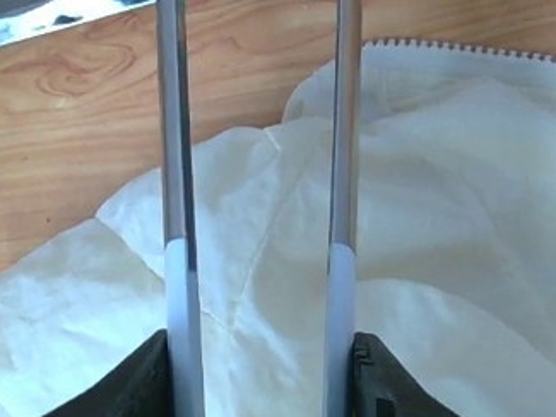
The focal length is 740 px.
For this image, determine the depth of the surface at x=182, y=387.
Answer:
It's 0.129 m away.
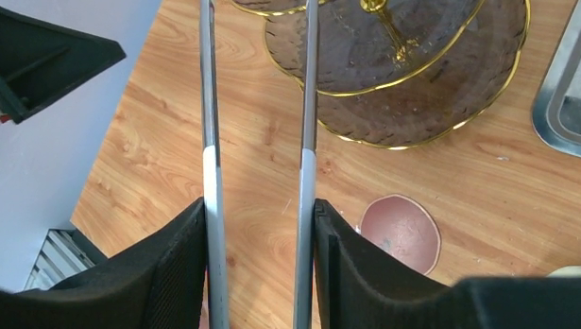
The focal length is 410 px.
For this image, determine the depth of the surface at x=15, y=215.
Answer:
It's 0.667 m away.
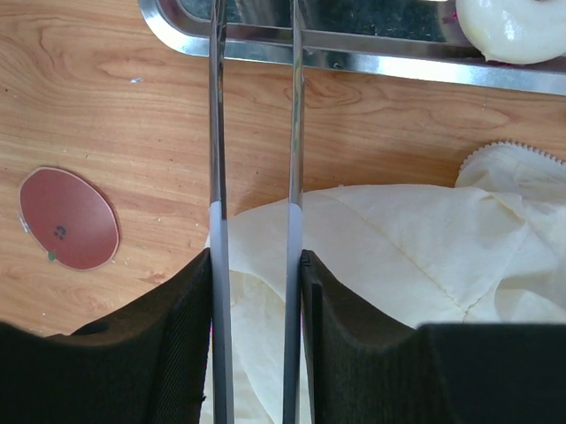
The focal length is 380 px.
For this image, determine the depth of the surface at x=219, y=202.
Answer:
It's 0.140 m away.
